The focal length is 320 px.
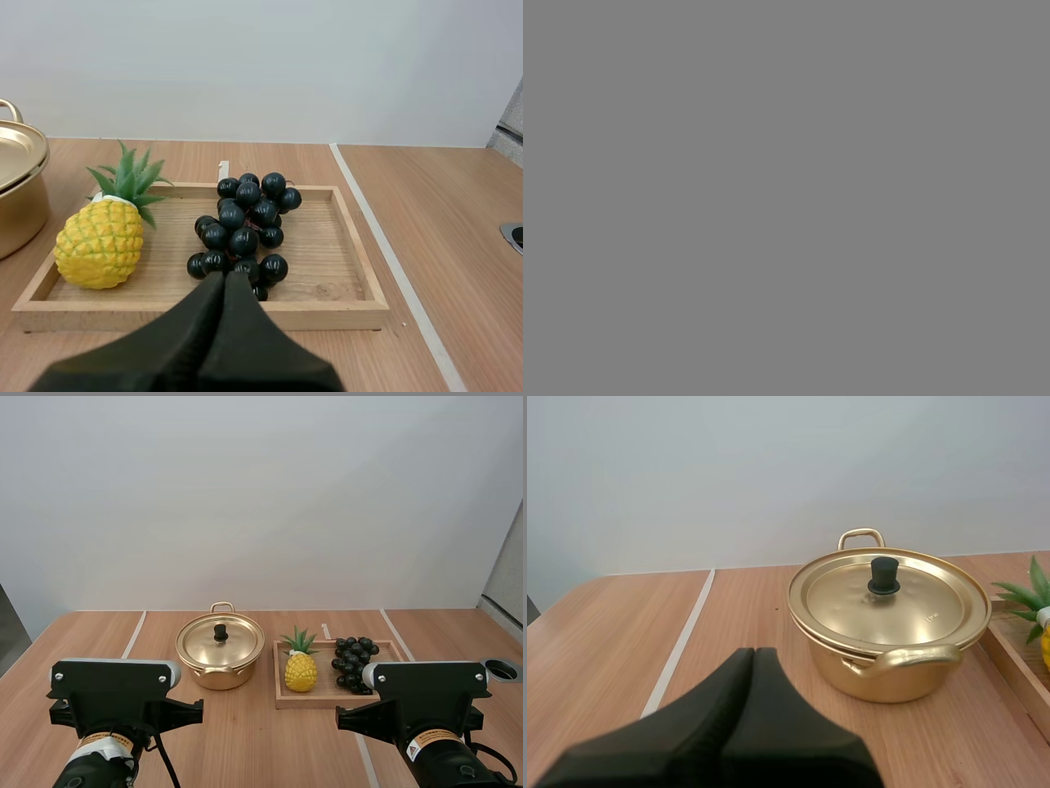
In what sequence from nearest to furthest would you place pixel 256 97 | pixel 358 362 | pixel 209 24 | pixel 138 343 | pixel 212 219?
pixel 138 343
pixel 358 362
pixel 212 219
pixel 209 24
pixel 256 97

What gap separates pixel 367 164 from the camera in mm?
448

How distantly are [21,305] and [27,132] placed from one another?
0.591 feet

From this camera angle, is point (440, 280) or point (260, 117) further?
point (260, 117)

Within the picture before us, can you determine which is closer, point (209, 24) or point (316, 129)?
point (209, 24)

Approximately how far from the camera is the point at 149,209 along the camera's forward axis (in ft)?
1.08

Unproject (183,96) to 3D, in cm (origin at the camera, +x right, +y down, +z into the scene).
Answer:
(-11.1, -14.3, 43.7)

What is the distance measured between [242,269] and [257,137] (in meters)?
0.30

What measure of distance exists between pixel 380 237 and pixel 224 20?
313 millimetres

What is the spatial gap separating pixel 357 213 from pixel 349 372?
0.18 meters

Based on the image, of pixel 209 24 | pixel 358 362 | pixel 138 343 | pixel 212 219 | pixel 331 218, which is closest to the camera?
pixel 138 343

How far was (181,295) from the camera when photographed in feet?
0.80

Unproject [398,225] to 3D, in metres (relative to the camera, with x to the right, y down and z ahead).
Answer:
(0.147, 0.029, 0.341)

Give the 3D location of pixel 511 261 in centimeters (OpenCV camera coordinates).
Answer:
(24.4, 6.1, 30.8)

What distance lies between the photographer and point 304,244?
0.30 metres

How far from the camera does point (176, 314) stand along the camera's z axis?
76mm

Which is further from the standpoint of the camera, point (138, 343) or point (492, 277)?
point (492, 277)

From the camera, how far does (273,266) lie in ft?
0.75

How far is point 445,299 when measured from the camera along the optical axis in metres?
0.27

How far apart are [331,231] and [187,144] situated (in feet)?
0.86

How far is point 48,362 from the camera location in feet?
0.68

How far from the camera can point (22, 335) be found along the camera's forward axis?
0.721 feet

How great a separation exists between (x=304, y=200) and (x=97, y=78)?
0.32 metres
